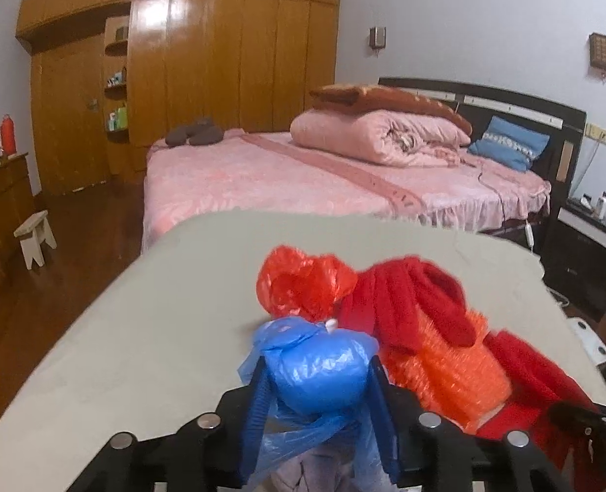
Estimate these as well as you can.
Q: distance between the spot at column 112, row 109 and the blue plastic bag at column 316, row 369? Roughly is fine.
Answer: ~346 cm
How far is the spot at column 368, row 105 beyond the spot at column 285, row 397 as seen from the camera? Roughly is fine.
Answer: ~94 cm
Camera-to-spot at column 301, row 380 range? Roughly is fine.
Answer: ~10 cm
